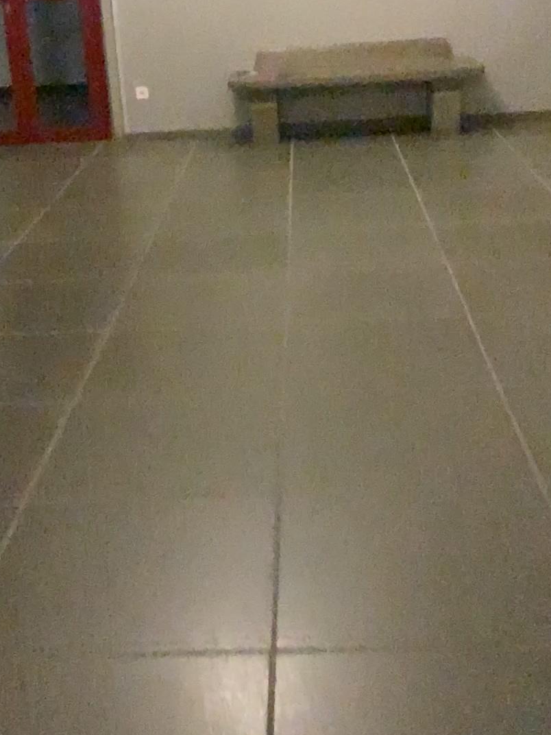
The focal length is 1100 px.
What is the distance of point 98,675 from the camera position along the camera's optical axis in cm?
223

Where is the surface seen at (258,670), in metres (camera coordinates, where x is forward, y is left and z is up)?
(2.22, 0.04, -0.61)

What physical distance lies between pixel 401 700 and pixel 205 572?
0.62m

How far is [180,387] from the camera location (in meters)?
3.58

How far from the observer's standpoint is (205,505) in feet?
9.37

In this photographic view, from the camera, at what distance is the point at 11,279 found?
4694mm

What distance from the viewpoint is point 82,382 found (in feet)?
12.0

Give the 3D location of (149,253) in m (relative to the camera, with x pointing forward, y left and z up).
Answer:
(4.94, 0.57, 0.52)

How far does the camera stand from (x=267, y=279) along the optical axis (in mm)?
4559

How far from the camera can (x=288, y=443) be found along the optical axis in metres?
3.17

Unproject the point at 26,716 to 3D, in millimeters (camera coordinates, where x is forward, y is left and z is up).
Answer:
(2127, 482, -674)

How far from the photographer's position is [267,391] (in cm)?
351

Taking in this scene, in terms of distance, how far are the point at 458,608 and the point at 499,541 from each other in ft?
0.98

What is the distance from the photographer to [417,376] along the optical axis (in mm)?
3585
